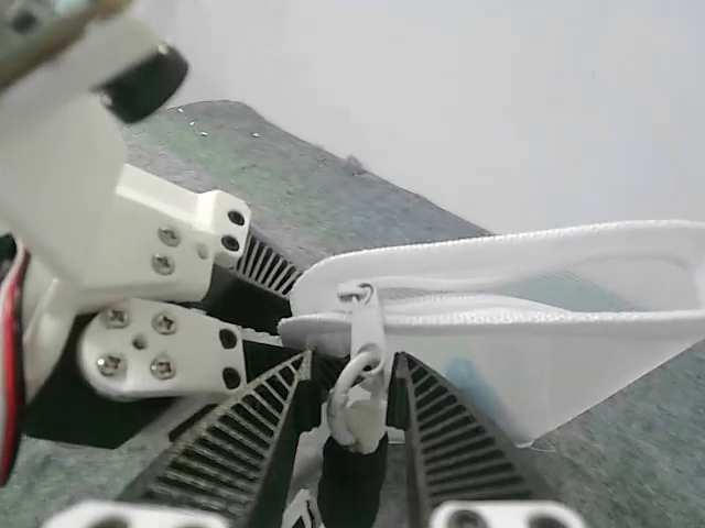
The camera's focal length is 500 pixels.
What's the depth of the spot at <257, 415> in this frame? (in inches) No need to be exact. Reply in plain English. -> 4 in.
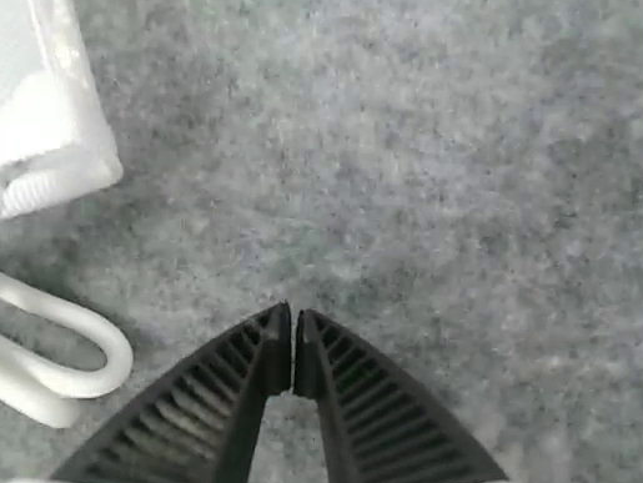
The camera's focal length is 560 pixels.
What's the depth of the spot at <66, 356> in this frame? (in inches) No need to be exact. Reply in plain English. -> 6 in.
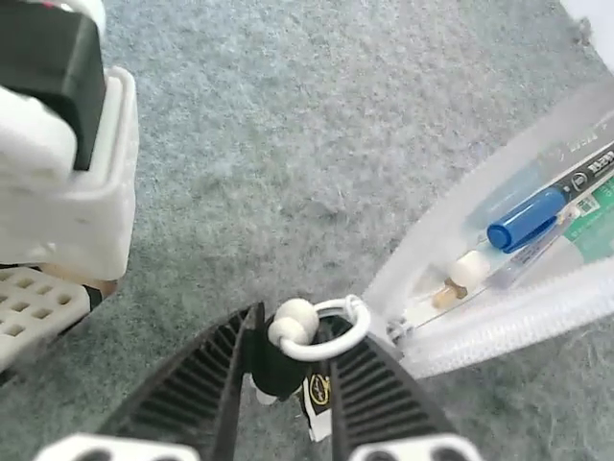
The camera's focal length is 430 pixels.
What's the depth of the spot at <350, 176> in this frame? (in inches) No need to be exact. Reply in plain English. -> 11 in.
